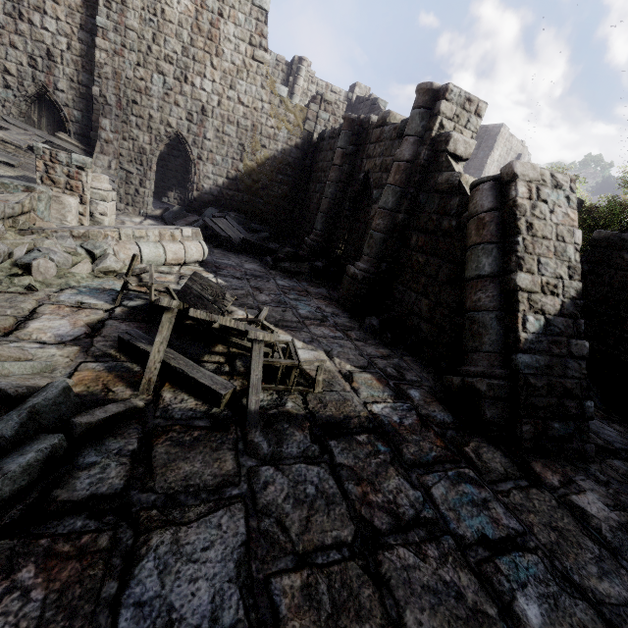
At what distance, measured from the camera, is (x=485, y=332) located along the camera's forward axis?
531 centimetres

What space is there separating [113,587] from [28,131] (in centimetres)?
1679

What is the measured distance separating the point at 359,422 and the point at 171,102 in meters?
16.1

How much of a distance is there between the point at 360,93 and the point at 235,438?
28.3 meters

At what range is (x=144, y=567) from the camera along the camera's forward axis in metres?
2.14

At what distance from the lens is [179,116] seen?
46.6ft

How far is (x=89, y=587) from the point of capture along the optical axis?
198cm

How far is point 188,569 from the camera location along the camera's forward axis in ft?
7.22

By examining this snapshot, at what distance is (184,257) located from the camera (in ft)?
29.4

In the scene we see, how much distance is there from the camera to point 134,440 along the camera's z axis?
306 centimetres

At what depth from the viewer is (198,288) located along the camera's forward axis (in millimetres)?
6496

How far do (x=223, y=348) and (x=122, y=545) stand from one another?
3.17 metres

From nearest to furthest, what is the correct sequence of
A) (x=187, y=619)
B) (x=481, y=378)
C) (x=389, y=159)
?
(x=187, y=619) → (x=481, y=378) → (x=389, y=159)

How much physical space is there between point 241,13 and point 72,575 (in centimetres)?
1867

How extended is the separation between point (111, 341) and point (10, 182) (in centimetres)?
563

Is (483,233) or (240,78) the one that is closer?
(483,233)

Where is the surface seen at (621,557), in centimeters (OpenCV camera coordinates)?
(323, 256, 329)

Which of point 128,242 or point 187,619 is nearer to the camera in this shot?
point 187,619

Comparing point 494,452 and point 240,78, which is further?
point 240,78

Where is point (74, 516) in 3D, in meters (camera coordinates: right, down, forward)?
(-1.77, 1.49, 2.31)

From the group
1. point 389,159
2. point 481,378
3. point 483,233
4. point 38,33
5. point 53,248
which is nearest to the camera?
point 481,378

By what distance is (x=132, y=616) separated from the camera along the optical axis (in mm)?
1904

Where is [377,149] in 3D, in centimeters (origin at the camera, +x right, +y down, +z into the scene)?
(209, -543, 1037)
